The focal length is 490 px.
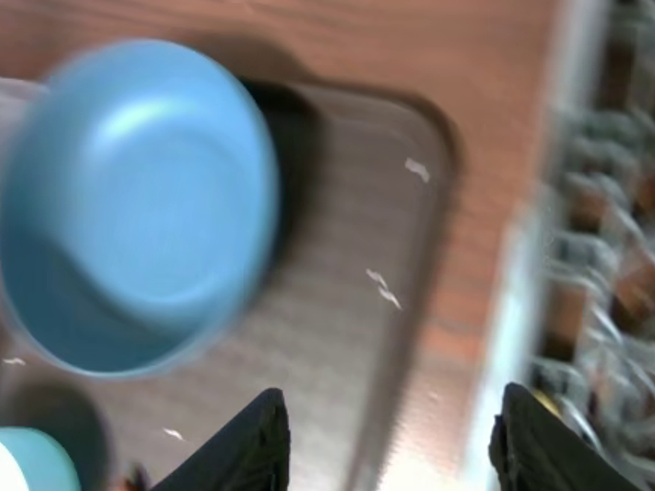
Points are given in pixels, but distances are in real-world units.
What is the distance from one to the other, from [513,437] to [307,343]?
0.741 feet

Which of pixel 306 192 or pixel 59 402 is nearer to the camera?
pixel 306 192

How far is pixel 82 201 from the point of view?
0.37 m

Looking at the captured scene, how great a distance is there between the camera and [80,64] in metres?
0.33

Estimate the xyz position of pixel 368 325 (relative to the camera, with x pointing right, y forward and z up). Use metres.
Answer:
(0.025, 0.290, -0.047)

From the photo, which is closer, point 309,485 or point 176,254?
point 309,485

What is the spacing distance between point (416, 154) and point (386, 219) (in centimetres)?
4.3

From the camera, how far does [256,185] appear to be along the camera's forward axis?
325 millimetres

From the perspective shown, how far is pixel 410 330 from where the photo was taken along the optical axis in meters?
0.28

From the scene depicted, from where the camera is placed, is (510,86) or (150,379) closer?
(510,86)

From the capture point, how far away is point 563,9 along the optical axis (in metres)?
0.27

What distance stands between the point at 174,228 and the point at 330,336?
13.3cm

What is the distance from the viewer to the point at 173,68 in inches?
12.44

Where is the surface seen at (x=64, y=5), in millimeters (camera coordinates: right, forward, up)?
(-206, 413, 190)

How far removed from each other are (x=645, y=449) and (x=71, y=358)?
0.32 metres

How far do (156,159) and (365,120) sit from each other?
15.3 cm

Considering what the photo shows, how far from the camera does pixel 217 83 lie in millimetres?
300

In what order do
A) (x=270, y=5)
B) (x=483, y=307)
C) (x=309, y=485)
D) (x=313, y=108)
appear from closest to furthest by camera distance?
(x=483, y=307), (x=309, y=485), (x=313, y=108), (x=270, y=5)

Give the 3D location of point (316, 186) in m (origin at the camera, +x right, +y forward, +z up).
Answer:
(-0.006, 0.313, 0.037)

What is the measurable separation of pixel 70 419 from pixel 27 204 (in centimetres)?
14.9

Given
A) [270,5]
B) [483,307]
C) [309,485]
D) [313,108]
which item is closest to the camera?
[483,307]

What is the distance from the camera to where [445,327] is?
0.903 ft

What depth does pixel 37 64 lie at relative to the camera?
414mm
